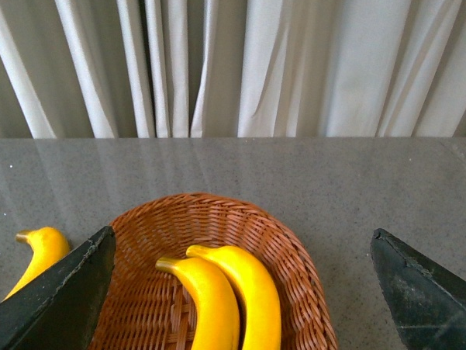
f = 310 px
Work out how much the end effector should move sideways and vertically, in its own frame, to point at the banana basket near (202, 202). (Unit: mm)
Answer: Move the gripper 28 mm left and 160 mm down.
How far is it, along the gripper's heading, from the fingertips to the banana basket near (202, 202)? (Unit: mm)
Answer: 233 mm ahead.
